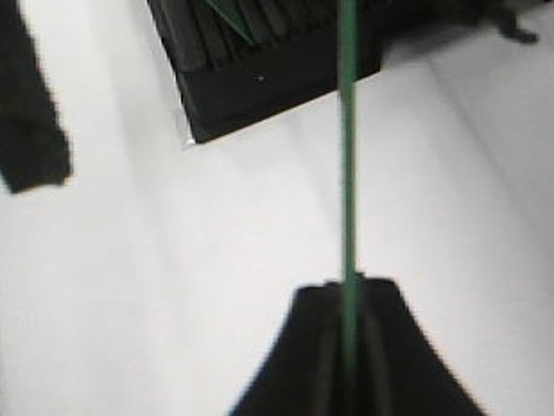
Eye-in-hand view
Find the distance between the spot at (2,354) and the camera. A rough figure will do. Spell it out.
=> Fifteen inches
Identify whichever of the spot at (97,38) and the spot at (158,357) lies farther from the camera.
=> The spot at (97,38)
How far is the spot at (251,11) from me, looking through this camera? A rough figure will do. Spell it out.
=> Sixteen inches
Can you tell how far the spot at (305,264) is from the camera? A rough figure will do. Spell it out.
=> Fourteen inches
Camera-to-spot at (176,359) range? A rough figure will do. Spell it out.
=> Fourteen inches
